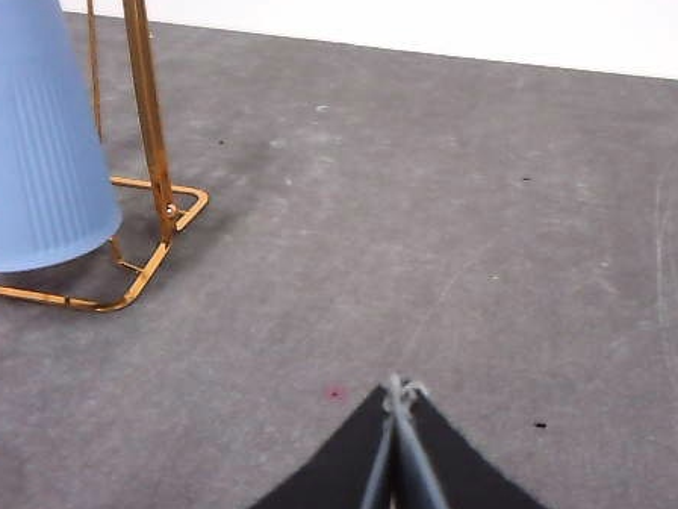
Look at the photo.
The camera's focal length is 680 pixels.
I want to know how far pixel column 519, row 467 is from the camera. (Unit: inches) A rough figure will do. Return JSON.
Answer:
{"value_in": 10}
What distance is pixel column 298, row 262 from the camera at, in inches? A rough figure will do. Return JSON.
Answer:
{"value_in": 15}
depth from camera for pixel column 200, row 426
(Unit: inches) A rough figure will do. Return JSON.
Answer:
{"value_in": 11}
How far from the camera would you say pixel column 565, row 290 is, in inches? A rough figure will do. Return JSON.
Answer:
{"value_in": 15}
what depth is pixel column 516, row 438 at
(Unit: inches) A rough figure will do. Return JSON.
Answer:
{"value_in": 11}
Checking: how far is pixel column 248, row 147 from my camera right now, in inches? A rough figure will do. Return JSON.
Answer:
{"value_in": 20}
